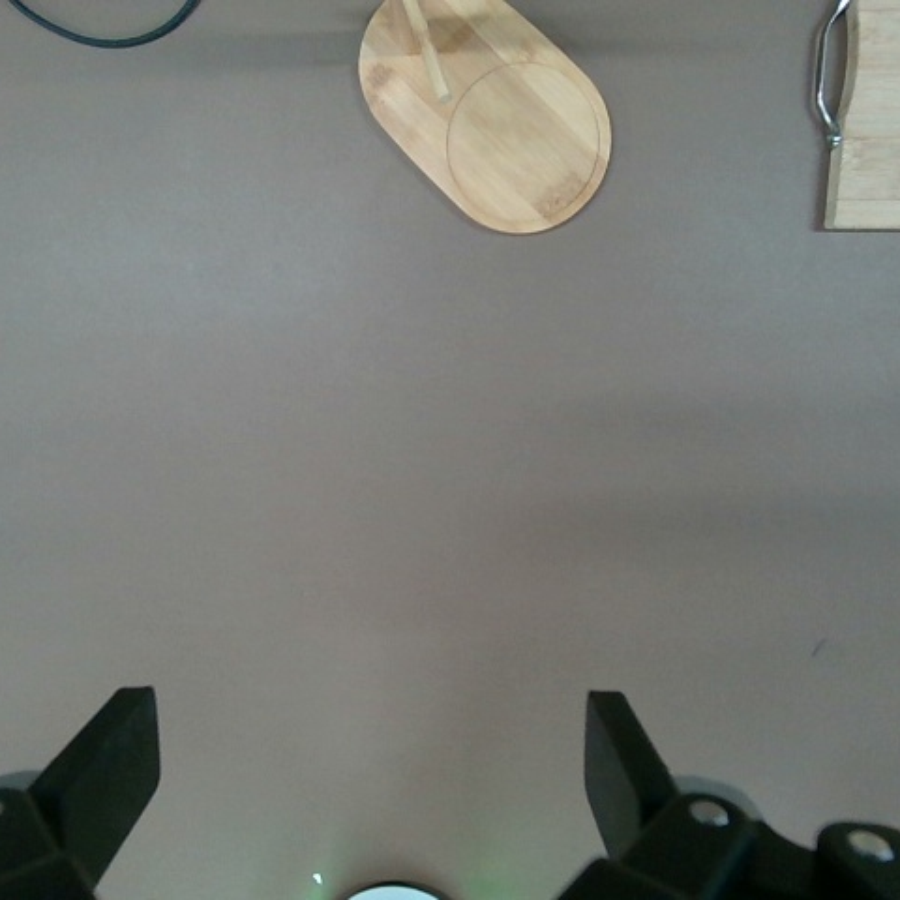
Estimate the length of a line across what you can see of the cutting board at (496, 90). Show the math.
Actual size ≈ 13.6 cm
Edges: (419, 168), (548, 39)
Size in the image = √((548 − 419)² + (168 − 39)²) = 182 px
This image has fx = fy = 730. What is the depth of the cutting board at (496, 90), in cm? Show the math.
Depth = focal length × actual size ÷ size in the image = 730 × 13.6 ÷ 182 = 54.5 cm
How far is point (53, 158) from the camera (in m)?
0.594
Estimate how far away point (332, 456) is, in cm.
63.0
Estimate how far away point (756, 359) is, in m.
0.601
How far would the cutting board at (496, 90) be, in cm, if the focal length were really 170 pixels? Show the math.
Depth = focal length × actual size ÷ size in the image = 170 × 13.6 ÷ 182 = 12.7 cm
